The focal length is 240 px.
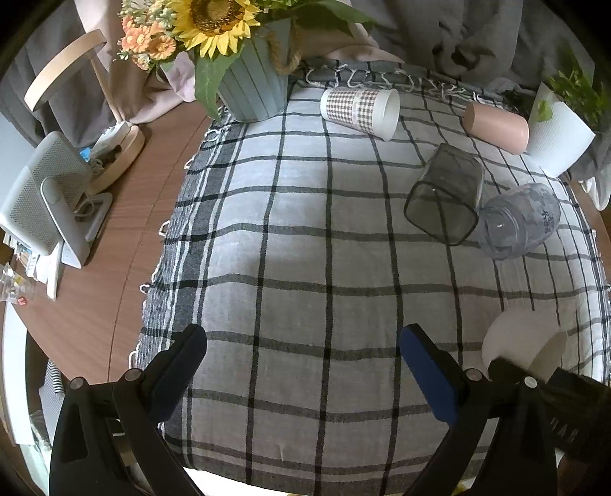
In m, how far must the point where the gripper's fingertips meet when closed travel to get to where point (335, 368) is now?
0.07

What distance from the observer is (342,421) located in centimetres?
15.1

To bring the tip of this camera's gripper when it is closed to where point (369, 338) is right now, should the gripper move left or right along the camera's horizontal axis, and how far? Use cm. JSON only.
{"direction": "right", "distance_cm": 5.4}

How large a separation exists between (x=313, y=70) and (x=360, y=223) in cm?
33.2

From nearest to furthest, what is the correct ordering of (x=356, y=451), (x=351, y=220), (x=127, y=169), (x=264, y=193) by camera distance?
(x=356, y=451) < (x=351, y=220) < (x=264, y=193) < (x=127, y=169)

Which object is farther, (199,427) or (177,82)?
(177,82)

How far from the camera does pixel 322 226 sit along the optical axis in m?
0.22

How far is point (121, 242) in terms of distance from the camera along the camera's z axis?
256 mm

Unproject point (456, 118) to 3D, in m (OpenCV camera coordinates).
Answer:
(0.266, -0.244, 0.286)

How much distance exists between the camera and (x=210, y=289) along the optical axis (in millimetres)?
207

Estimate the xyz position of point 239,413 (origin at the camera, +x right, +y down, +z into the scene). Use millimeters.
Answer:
(-53, 129, 160)

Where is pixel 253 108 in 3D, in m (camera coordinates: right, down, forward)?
(-0.072, -0.221, 0.286)

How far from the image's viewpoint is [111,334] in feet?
0.66

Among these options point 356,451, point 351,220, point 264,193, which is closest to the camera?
point 356,451

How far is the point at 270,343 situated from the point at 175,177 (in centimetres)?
26.6

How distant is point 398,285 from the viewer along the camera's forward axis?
7.51 inches

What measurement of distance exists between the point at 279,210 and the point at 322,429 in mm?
206

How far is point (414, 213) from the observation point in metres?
0.22

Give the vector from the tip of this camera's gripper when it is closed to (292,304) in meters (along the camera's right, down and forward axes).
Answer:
(-0.009, 0.003, 0.064)

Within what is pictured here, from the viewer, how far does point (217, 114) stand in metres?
0.22

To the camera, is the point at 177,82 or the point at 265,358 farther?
the point at 177,82

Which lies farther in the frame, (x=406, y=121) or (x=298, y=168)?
(x=406, y=121)

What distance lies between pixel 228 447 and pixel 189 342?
0.463ft

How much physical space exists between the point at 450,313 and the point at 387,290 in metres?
0.06

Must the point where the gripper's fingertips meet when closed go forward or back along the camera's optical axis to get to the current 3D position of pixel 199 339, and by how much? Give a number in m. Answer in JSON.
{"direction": "back", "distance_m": 0.035}

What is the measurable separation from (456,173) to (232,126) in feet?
1.05

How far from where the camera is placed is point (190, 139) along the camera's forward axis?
32.9 centimetres
